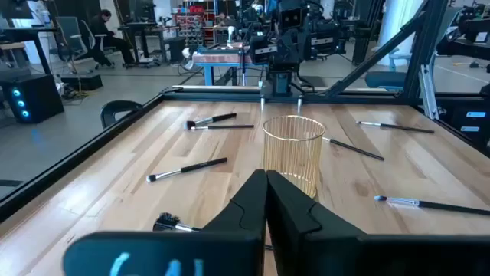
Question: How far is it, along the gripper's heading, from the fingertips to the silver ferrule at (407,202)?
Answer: 18.9 centimetres

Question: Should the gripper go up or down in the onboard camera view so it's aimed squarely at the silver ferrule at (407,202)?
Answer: down

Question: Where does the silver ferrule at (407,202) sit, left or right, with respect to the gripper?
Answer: right

